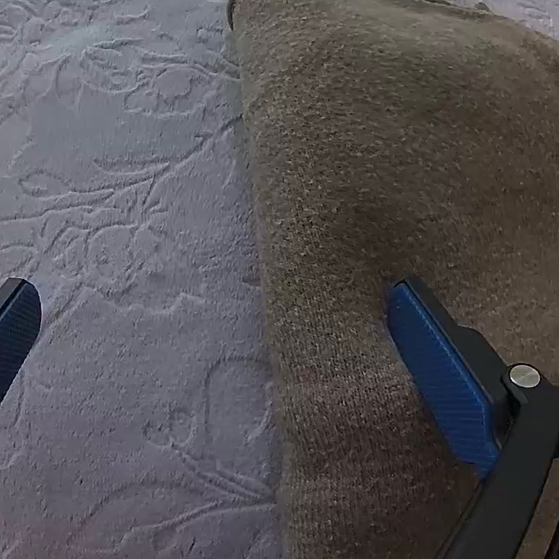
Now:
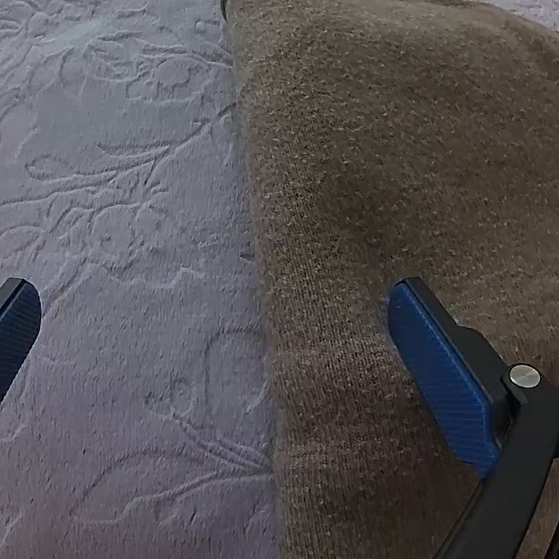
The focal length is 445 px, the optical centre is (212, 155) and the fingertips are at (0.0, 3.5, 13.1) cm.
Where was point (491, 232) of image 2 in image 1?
[505, 263]
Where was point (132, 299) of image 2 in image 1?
[130, 325]
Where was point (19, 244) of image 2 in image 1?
[12, 264]
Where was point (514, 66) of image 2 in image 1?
[534, 87]
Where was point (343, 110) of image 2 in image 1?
[361, 134]
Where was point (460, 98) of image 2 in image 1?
[479, 121]
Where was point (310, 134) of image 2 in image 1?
[327, 158]
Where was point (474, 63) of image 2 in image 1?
[495, 83]
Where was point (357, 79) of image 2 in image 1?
[375, 100]
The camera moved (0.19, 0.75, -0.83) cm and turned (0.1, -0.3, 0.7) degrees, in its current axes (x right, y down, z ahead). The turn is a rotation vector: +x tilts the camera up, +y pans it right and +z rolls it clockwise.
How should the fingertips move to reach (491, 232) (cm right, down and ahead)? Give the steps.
Match in image 1: (505, 263)
Lens distortion: too large to triangulate
Depth ≈ 11.6 cm
Right of the camera ≈ 8.6 cm
Down from the camera ≈ 2.4 cm
From the fingertips = (right, down, depth) − fingertips = (8.6, 2.4, 11.6) − (0.0, 3.5, 13.1) = (8.6, -1.1, -1.5) cm
Between the fingers? no
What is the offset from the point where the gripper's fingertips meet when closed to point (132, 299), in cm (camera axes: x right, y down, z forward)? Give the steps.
Match in image 1: (130, 325)
Lens distortion: too large to triangulate
Depth ≈ 15.0 cm
Right of the camera ≈ -2.8 cm
Down from the camera ≈ 5.1 cm
From the fingertips = (right, down, depth) − fingertips = (-2.8, 5.1, 15.0) − (0.0, 3.5, 13.1) = (-2.8, 1.6, 1.9) cm
Between the fingers? no
